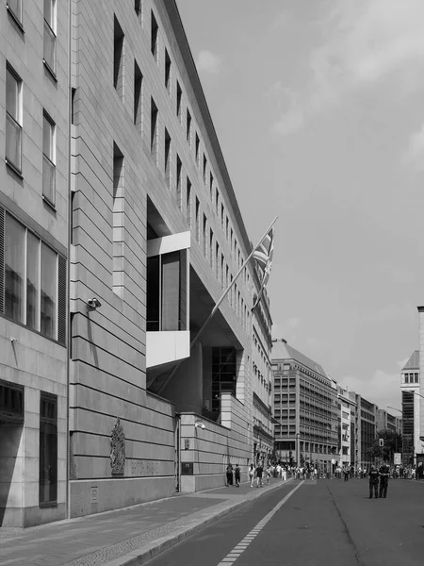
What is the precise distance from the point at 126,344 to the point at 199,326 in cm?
3441

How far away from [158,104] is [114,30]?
289 inches

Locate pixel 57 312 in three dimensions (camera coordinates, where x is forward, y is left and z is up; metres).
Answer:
(23.62, 3.70, -0.71)

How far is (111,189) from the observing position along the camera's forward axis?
29.5m

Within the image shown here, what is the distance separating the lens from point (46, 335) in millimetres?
22656

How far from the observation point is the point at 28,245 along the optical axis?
70.5 ft

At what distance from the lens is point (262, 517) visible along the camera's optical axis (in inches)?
1064

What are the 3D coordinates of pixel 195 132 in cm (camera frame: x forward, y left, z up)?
(5072, 84, 770)

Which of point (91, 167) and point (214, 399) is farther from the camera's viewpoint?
point (214, 399)

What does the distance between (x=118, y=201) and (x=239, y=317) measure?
44589 millimetres

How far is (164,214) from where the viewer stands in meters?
38.9

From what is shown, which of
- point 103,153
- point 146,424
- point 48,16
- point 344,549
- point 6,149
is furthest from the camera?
point 146,424

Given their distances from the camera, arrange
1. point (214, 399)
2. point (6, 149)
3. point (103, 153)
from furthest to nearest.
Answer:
1. point (214, 399)
2. point (103, 153)
3. point (6, 149)

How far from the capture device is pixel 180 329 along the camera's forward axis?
40062 mm

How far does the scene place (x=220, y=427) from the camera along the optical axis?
6019cm

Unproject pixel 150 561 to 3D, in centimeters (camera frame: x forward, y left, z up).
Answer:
(1511, 94, -425)

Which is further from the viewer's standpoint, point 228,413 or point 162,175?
point 228,413

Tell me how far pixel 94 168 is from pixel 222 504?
508 inches

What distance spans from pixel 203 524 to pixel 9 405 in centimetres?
585

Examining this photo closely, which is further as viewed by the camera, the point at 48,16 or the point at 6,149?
the point at 48,16

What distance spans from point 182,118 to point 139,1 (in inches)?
407

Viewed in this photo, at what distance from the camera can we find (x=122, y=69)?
3198 centimetres

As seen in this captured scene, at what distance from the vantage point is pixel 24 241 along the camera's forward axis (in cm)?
2114
